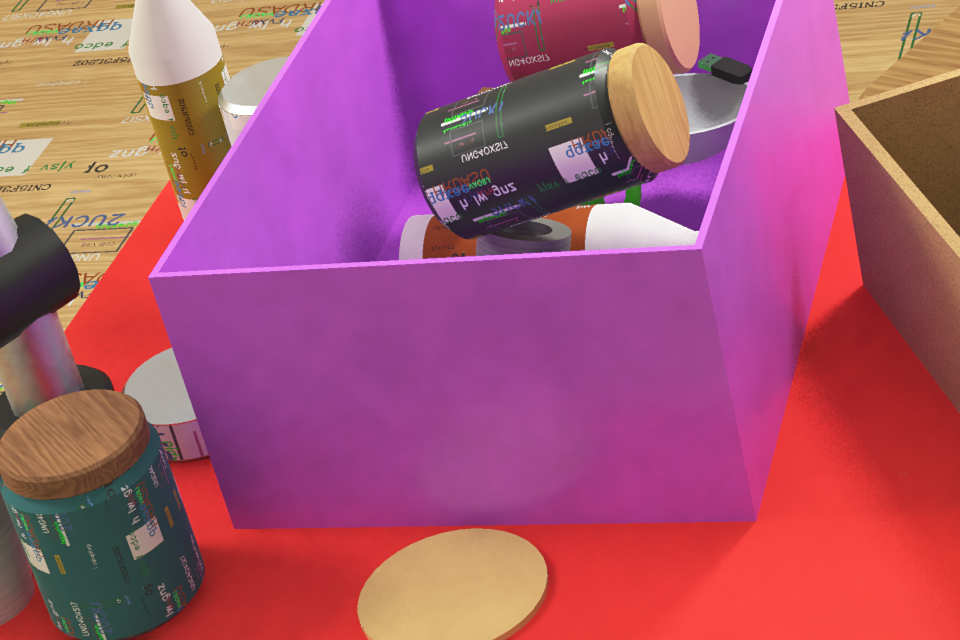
Input: The plug seen at x=726, y=68 and the point at x=556, y=119: which one is nearer to the camera?
Output: point at x=556, y=119
Input: Which is closer: the point at x=130, y=531, the point at x=322, y=257?
Output: point at x=130, y=531
Input: distance camera the jar seen at x=551, y=140
Use m. Digits only.
Output: 1.34
Input: Looking at this photo, what's the depth of the coaster seen at x=455, y=588 (m)? Digits only.
Output: 1.31
Input: What depth does the camera see the point at x=578, y=81 at (m)? Digits only.
Output: 1.34
Input: What is the depth value of the point at x=554, y=283 (m)? Digits only.
Output: 1.26
Input: Guess how far the point at x=847, y=19 is from the lens. Use m. Digits only.
Output: 3.49
Input: Check: the point at x=367, y=475 nearer than 2.8 m to camera?
Output: Yes
